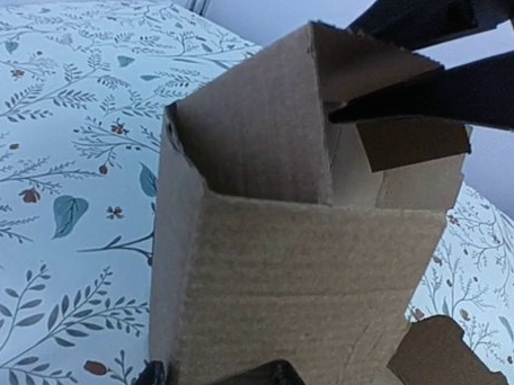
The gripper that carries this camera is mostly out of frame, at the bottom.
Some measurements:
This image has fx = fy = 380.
left or right from the gripper to the cardboard at (293, 250) = right
